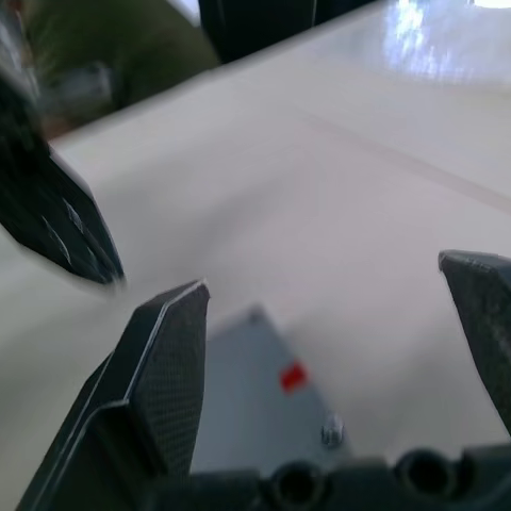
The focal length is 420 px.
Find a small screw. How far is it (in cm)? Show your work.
Location: (332, 428)
Edge pixels: (332, 414), (332, 448)
Size in the image = 448 - 414 = 34 px
True size ≈ 1.3 cm
Distance from the camera = focal length · true size / size in the image = 420 · 1.3 / 34 = 16.1 cm
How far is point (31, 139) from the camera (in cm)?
17.1
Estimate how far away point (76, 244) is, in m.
0.180
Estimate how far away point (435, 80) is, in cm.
47.2
